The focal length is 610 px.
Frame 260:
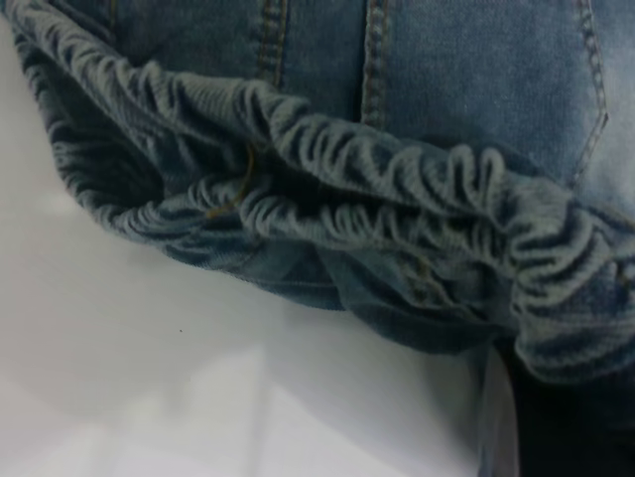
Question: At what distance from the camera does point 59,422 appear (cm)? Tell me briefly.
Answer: About 16.8 cm from the camera.

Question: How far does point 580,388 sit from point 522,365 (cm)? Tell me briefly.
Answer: They're about 1.1 cm apart.

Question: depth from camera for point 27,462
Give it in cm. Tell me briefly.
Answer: Looks like 16.7 cm.

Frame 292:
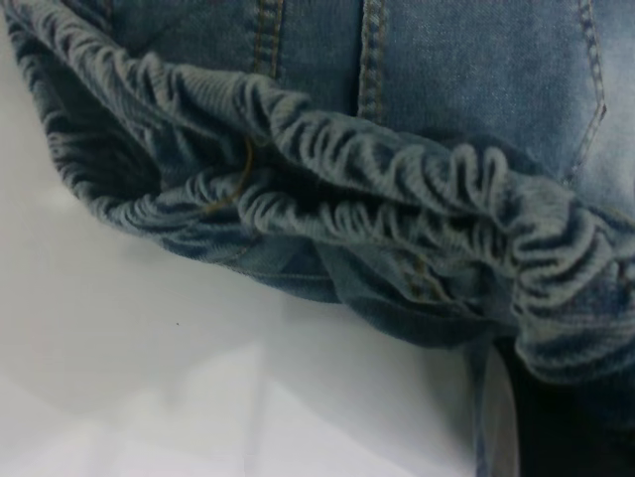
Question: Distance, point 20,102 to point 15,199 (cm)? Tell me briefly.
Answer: Estimated: 2.6 cm.

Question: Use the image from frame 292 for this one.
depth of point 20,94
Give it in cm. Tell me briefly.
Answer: 16.2 cm or so.

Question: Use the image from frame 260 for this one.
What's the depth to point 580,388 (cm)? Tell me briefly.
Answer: The camera is 10.3 cm from point 580,388.

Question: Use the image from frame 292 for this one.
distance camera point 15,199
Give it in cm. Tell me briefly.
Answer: Somewhere near 16.3 cm.

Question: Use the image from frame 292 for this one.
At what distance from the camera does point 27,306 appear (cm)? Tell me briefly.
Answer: 16.6 cm or so.

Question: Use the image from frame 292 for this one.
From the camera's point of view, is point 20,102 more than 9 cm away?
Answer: Yes.

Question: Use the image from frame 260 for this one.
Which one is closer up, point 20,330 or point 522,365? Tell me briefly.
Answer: Should be point 522,365.

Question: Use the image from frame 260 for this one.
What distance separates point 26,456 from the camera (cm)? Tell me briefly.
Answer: It's about 16.7 cm away.

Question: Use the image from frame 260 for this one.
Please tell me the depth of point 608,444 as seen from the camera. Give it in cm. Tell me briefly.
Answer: It's 9.0 cm away.

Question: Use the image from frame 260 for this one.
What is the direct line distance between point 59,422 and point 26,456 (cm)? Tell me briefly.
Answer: roughly 1.3 cm

